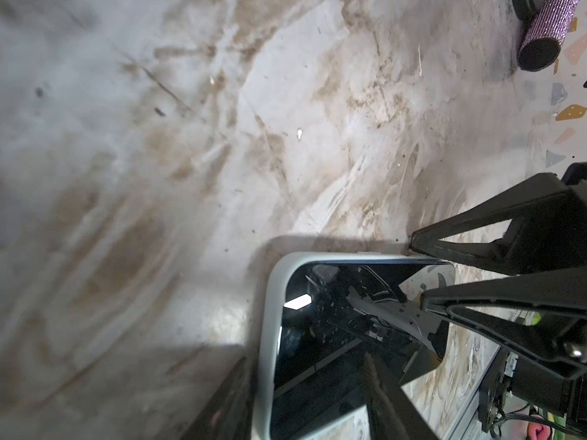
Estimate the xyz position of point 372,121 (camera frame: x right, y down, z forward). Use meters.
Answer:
(0.042, -0.049, 0.132)

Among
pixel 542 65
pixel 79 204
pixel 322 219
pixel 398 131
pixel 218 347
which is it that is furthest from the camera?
pixel 542 65

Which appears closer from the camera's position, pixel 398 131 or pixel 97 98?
pixel 97 98

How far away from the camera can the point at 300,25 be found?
102mm

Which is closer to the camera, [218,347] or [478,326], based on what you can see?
[218,347]

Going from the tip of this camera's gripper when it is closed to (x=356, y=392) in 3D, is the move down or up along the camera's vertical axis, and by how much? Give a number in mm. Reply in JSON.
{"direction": "down", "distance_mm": 24}

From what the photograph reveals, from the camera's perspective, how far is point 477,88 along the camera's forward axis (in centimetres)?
21.4

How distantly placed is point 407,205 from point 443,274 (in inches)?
1.90

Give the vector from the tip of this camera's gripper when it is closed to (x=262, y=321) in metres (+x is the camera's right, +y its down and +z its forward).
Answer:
(-0.017, -0.017, 0.007)

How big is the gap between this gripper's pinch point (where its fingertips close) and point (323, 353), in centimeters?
1.5

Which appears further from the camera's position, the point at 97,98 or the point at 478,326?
the point at 478,326

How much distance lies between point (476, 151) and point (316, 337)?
9.04 inches

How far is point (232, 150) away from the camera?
88 millimetres

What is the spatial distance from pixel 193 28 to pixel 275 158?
44mm

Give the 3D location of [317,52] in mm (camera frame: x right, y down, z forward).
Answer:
(11, -66, 108)

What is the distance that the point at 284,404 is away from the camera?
94mm

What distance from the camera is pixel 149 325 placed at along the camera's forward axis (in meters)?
0.076

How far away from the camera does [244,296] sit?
94 mm

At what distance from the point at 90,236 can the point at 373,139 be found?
0.124 meters

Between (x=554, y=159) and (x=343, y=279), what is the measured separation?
653 millimetres

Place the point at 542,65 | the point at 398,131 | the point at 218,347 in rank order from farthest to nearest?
1. the point at 542,65
2. the point at 398,131
3. the point at 218,347

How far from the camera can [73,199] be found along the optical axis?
0.215 feet

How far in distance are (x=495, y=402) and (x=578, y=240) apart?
0.991 feet

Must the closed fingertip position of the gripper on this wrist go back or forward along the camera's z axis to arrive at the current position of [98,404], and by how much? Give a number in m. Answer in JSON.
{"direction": "back", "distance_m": 0.022}

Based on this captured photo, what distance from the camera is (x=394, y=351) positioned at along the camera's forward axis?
0.132m

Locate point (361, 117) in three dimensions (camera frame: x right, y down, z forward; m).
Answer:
(0.035, -0.048, 0.126)

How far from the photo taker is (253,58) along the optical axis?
0.091 meters
